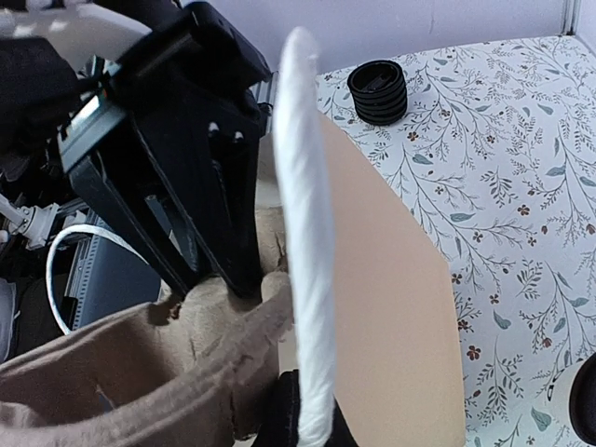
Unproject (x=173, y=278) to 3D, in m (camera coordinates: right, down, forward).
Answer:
(-0.049, 0.022, 0.116)

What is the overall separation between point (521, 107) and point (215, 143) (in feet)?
1.710

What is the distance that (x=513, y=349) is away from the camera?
0.936 ft

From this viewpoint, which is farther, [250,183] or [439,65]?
[439,65]

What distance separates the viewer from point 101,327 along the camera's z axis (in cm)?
10.7

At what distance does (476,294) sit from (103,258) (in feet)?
2.397

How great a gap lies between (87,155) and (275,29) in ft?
2.090

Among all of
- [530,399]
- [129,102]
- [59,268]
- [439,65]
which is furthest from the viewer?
[59,268]

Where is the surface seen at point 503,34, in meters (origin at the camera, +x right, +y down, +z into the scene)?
(0.468, -0.428, 0.537)

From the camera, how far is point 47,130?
0.216 feet

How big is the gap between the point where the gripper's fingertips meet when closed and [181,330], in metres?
0.052

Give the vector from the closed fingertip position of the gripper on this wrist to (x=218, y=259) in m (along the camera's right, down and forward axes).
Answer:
(-0.030, -0.039, 0.015)

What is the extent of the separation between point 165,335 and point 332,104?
1.778 feet

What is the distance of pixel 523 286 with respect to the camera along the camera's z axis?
31.2 cm

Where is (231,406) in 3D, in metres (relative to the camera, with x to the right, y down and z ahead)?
(-0.018, 0.048, 0.071)

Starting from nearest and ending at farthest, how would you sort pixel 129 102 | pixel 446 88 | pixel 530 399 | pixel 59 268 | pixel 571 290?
pixel 129 102
pixel 530 399
pixel 571 290
pixel 446 88
pixel 59 268

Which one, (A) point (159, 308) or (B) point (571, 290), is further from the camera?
(B) point (571, 290)

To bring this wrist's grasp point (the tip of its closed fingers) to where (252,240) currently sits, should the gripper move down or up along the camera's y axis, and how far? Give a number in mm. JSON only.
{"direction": "up", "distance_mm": 45}

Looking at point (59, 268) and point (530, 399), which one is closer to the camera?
point (530, 399)

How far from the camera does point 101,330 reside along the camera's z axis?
0.346 feet

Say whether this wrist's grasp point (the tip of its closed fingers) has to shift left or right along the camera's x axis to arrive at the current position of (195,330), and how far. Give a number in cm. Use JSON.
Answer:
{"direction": "left", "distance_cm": 3.9}

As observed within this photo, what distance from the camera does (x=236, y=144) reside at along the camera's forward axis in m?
0.135

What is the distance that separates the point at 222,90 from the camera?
0.398ft

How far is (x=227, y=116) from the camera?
0.120m

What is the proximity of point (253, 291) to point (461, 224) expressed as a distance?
0.349 m

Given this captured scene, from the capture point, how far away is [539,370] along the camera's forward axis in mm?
261

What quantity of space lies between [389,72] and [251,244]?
0.438 metres
